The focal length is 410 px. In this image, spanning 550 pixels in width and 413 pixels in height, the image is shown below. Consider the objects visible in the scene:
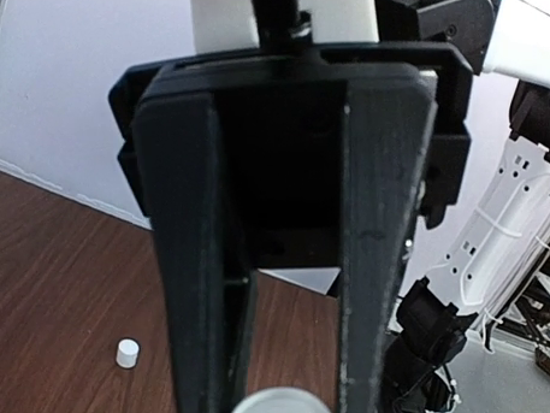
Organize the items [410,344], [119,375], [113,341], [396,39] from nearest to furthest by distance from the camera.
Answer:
1. [396,39]
2. [119,375]
3. [113,341]
4. [410,344]

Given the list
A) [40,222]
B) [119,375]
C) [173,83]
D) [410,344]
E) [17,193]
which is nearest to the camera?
[173,83]

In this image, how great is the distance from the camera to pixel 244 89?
3.49 inches

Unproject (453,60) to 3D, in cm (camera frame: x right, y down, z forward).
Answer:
(4.8, -4.1, 9.9)

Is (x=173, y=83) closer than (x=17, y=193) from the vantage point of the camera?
Yes

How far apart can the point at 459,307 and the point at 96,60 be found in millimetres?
599

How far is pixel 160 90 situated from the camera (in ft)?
0.303

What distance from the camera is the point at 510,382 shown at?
0.576 m

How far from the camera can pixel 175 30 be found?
21.35 inches

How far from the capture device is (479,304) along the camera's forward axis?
39.8 centimetres

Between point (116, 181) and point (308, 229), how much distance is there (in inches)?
22.87

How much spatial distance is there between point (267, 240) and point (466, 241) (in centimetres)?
33.9

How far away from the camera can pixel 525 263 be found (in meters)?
0.633

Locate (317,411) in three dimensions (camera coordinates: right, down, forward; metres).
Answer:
(0.007, 0.035, 0.063)

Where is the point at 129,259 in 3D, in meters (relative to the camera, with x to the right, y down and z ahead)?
(-0.192, 0.067, 0.506)

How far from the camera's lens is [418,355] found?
43.8 centimetres

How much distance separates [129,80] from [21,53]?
2.054 ft

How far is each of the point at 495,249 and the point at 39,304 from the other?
481 millimetres

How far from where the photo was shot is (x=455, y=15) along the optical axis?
0.530 feet

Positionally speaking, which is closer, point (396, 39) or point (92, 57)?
point (396, 39)

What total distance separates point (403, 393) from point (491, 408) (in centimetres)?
18.3

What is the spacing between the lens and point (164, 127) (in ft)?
0.278

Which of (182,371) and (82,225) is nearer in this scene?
(182,371)
